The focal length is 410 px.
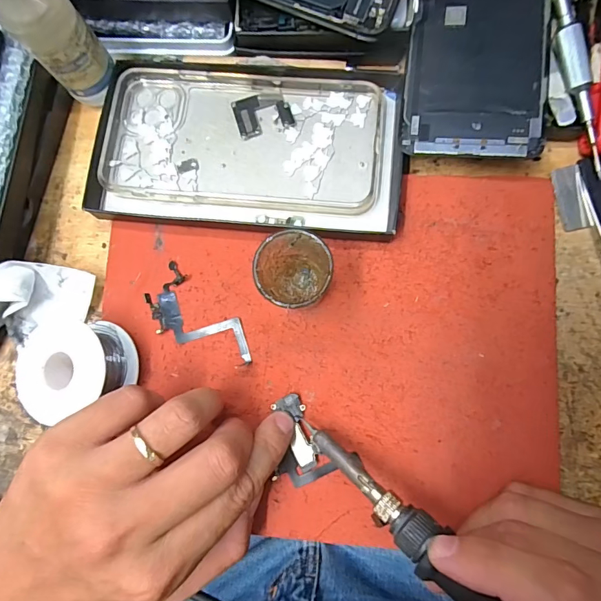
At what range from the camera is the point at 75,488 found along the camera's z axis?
0.529ft

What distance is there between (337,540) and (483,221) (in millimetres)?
191

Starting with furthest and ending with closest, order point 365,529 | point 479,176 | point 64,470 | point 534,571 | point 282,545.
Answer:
point 282,545
point 479,176
point 365,529
point 64,470
point 534,571

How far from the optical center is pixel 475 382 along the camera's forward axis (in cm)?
22.2

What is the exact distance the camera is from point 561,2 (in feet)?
0.71

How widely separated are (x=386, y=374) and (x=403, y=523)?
0.242 ft

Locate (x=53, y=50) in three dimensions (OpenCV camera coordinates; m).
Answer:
(-0.127, -0.129, 0.212)

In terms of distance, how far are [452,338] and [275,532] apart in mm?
141

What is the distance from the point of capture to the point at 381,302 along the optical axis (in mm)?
232

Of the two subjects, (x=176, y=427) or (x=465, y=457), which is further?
(x=465, y=457)

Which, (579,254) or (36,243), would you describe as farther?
(36,243)

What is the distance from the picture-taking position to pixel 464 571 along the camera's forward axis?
154mm

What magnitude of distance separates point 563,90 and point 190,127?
211 mm

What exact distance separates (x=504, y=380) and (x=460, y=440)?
1.56 inches

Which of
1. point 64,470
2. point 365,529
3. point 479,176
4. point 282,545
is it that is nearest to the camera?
point 64,470

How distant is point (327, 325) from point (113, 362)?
120 mm

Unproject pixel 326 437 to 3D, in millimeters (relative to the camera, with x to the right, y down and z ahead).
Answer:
(13, 70, 211)

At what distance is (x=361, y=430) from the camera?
224 millimetres

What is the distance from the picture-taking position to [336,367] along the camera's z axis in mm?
229

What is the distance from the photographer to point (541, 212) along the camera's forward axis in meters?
0.23

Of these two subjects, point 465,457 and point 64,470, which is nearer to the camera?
point 64,470

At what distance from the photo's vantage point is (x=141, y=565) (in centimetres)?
15.7

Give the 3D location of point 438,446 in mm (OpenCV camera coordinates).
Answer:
(74, 78, 220)
